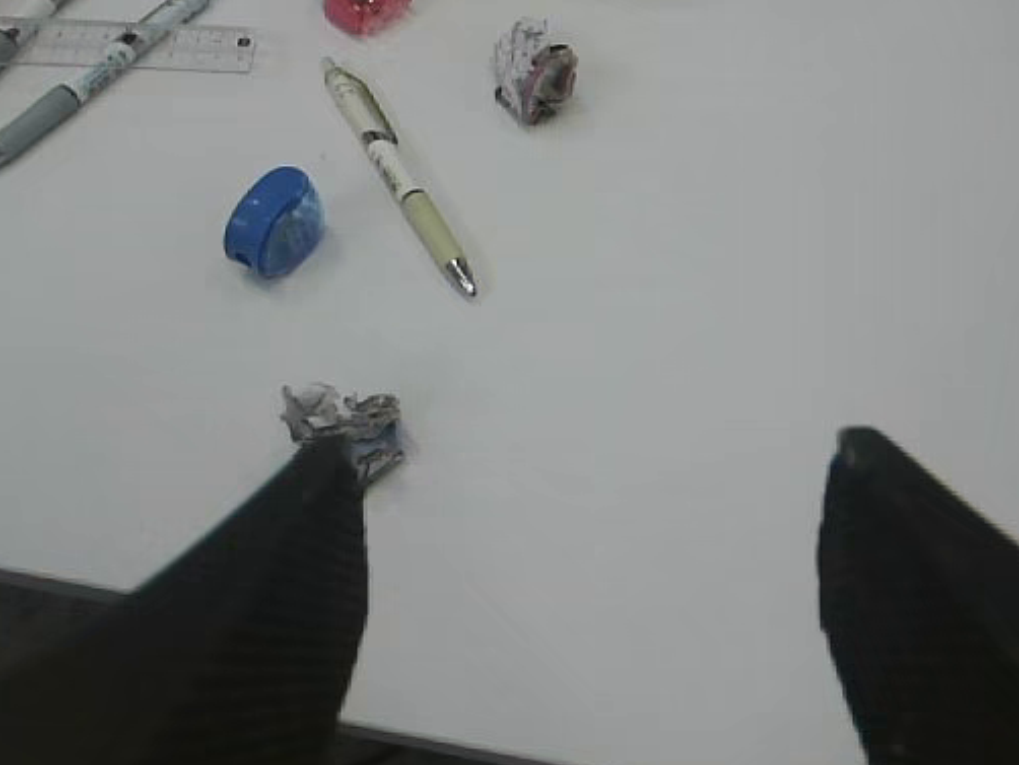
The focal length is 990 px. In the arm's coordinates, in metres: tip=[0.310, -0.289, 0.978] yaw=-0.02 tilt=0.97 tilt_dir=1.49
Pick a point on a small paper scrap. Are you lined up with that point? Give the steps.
Small paper scrap: pixel (534, 67)
Spot straight below the gripper: (517, 701)
Gap right in the picture ≈ 0.002 m
Gap up in the picture ≈ 0.256 m
Picture right, in the arm's axes = (cos(yaw), sin(yaw)) = (cos(-0.02), sin(-0.02)) = (1.000, -0.020)
Picture up, in the arm's axes = (-sin(yaw), cos(yaw)) = (0.020, 1.000)
Move = gap right × picture right + gap up × picture up = 0.002 × (1.000, -0.020) + 0.256 × (0.020, 1.000) = (0.007, 0.256) m
Goal = tip + move = (0.310, -0.289) + (0.007, 0.256) = (0.317, -0.033) m
Length of the move = √(0.007² + 0.256²) = 0.256 m
Lined up (within 0.02 m)? 0.256 ≥ 0.02, so no
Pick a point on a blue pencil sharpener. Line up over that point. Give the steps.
Blue pencil sharpener: pixel (277, 224)
Spot straight below the gripper: (517, 701)
Gap right in the picture ≈ -0.093 m
Gap up in the picture ≈ 0.162 m
Picture right, in the arm's axes = (cos(yaw), sin(yaw)) = (cos(-0.02), sin(-0.02)) = (1.000, -0.020)
Picture up, in the arm's axes = (-sin(yaw), cos(yaw)) = (0.020, 1.000)
Move = gap right × picture right + gap up × picture up = -0.093 × (1.000, -0.020) + 0.162 × (0.020, 1.000) = (-0.090, 0.164) m
Goal = tip + move = (0.310, -0.289) + (-0.090, 0.164) = (0.220, -0.125) m
Length of the move = √((-0.090)² + 0.164²) = 0.187 m
Lined up before moving (within 0.02 m)? 0.187 ≥ 0.02, so no
